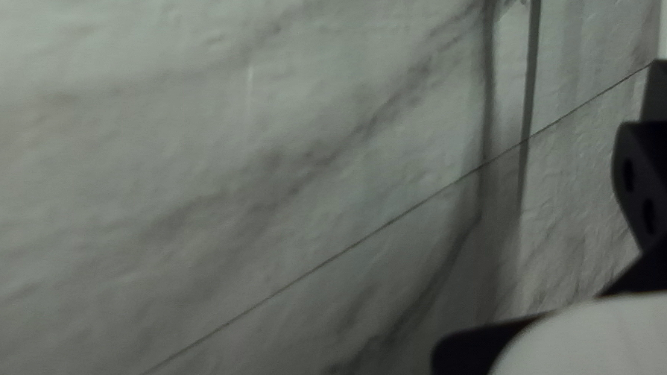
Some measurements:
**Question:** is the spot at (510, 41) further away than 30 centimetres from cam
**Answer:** No.

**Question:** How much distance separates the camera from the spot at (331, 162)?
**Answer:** The spot at (331, 162) sits about 12.8 centimetres away.

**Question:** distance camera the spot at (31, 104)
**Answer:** The depth is 8.0 centimetres.

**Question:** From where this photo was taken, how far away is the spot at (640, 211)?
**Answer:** 13.6 centimetres.

